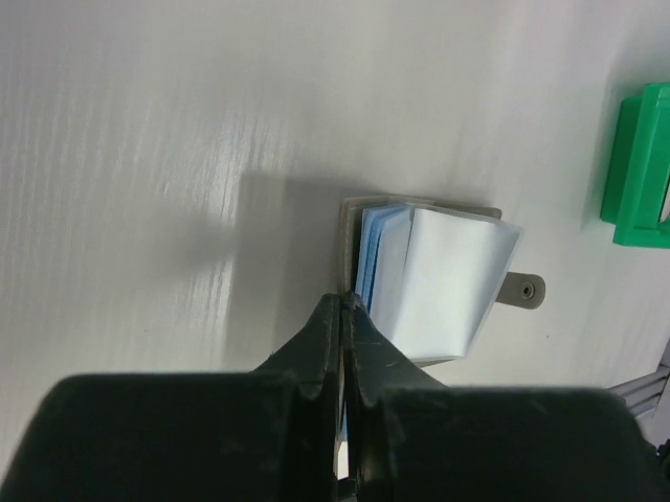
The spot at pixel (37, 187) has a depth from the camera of 12.3 cm.
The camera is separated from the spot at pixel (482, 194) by 24.9 cm.
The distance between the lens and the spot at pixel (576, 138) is 29.5 cm.
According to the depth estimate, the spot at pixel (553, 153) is 28.3 cm from the camera.
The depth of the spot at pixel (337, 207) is 18.9 cm.
